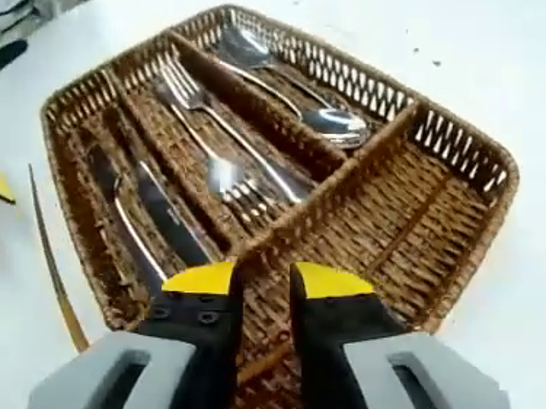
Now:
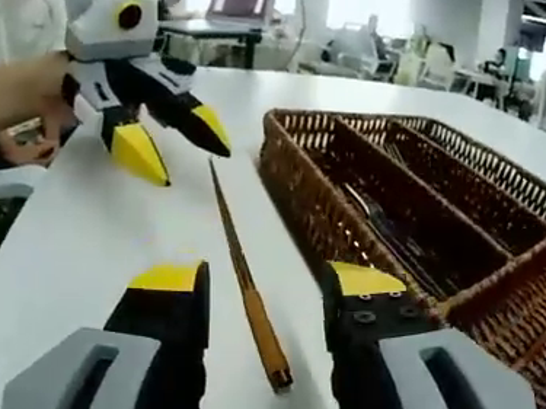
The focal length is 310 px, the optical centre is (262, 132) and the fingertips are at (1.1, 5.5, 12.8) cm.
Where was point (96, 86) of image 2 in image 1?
out of view
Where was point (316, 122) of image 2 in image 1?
[90, 85]
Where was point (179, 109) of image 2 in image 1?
out of view
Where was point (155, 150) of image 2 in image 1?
out of view
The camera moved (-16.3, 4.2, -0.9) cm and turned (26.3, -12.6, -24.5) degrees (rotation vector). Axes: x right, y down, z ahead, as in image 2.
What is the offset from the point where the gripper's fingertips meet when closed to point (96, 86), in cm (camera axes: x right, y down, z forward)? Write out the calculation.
Match in image 1: out of view, so can't triangulate
Estimated depth ≈ 20.5 cm
Right of the camera ≈ -12.3 cm
Down from the camera ≈ -3.4 cm
From the fingertips = (right, down, depth) - fingertips = (-12.3, -3.4, 20.5) - (1.1, 5.5, 12.8) = (-13.4, -8.9, 7.7) cm
Would the fingertips close on that exact spot? no
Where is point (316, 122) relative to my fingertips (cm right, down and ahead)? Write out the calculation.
Match in image 1: (90, 85)
Lens distortion: too large to triangulate
Estimated depth ≈ 32.9 cm
Right of the camera ≈ 5.9 cm
Down from the camera ≈ -1.0 cm
From the fingertips = (right, down, depth) - fingertips = (5.9, -1.0, 32.9) - (1.1, 5.5, 12.8) = (4.8, -6.5, 20.1) cm
Would the fingertips close on that exact spot? no
